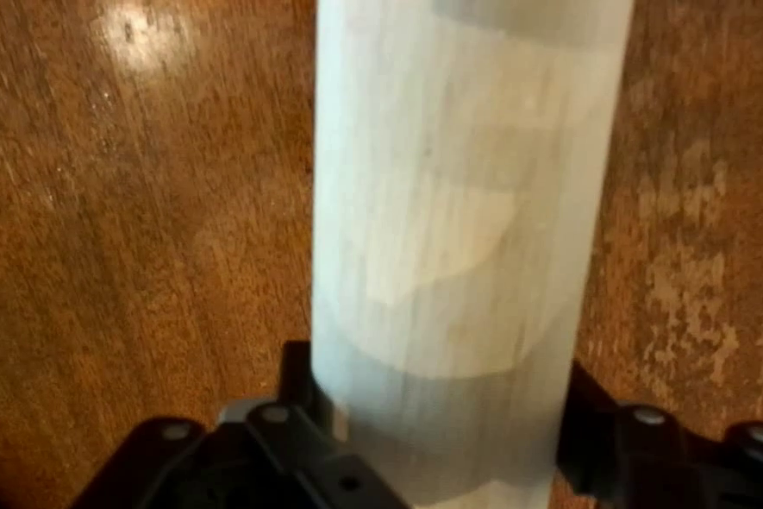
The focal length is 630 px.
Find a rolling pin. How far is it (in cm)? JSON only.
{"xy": [467, 84], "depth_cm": 10.0}
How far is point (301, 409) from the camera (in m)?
0.125
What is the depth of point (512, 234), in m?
0.110
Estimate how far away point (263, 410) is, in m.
0.124
